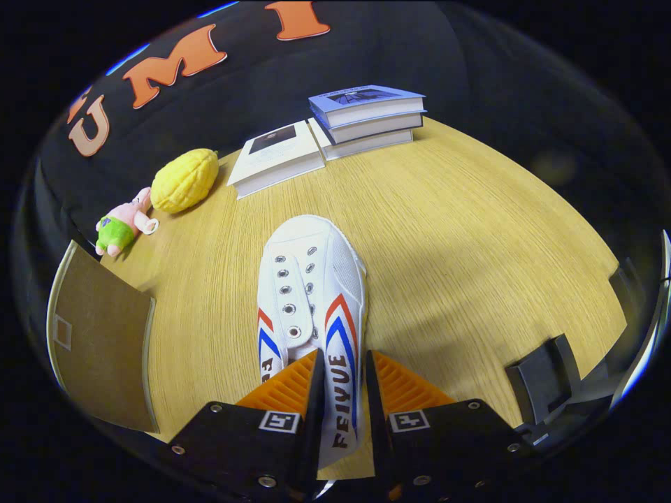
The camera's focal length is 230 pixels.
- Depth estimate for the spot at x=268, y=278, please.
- 184 mm.
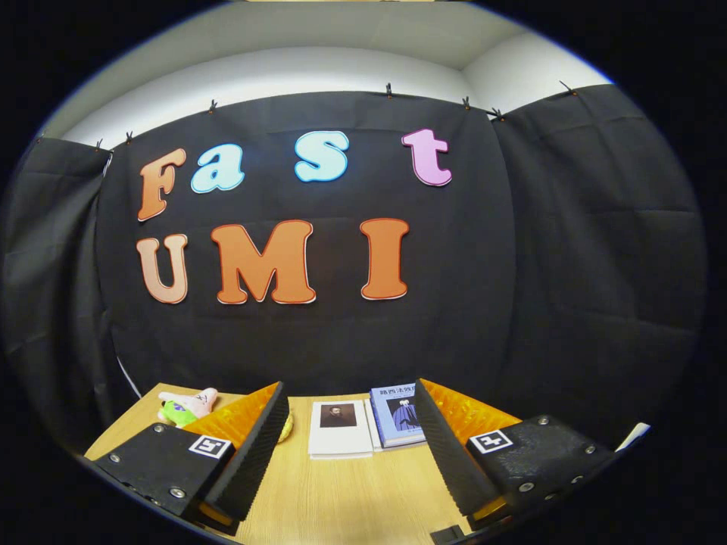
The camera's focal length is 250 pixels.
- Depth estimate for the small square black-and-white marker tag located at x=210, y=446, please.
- 55 mm.
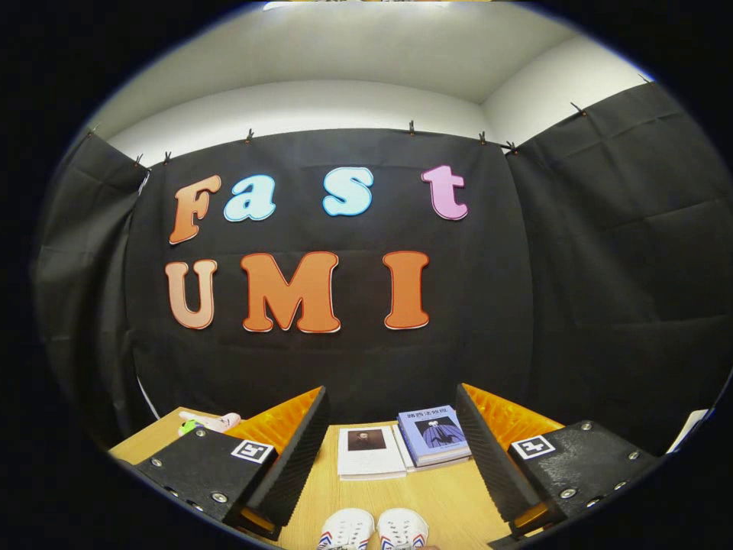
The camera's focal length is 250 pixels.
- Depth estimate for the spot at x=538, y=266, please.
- 844 mm.
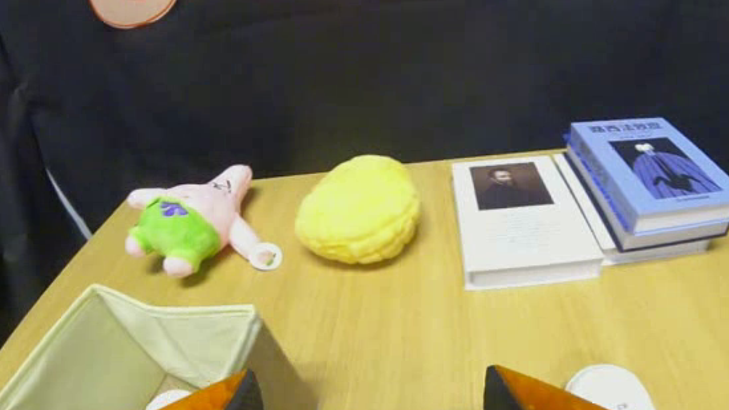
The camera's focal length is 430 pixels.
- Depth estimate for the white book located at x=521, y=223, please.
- 513 mm.
